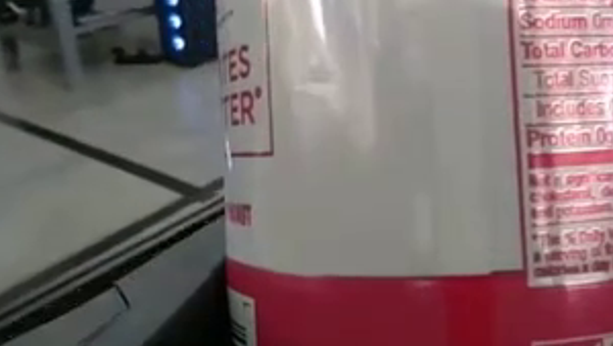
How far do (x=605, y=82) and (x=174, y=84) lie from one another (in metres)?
3.704

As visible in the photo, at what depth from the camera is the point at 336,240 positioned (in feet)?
0.233

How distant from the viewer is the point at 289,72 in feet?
0.244

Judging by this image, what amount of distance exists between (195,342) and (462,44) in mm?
51

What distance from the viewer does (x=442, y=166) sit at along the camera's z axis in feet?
0.217

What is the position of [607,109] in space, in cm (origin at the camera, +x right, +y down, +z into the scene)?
(3.2, -0.7, 6.5)

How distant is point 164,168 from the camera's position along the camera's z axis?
2.718 m

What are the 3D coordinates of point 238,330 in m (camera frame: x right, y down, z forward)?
(-0.008, 0.019, 0.085)

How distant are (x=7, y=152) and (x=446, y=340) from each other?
3134mm

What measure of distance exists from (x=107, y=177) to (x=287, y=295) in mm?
2723

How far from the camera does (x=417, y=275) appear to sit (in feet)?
0.220

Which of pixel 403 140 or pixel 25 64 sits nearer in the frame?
pixel 403 140

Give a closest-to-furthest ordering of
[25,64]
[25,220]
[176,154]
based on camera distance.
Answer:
[25,220]
[176,154]
[25,64]

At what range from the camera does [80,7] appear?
4097 millimetres

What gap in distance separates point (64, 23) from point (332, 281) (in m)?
3.813

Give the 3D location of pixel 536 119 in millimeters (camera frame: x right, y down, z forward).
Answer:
(23, -5, 65)

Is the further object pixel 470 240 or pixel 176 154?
pixel 176 154

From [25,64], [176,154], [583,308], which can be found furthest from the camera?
[25,64]

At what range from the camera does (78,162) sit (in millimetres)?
2827

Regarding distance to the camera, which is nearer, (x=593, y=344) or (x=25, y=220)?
(x=593, y=344)

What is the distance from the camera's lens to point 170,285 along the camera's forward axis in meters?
0.090

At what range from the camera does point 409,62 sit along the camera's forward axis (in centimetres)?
6.7

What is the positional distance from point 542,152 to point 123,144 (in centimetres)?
301.7
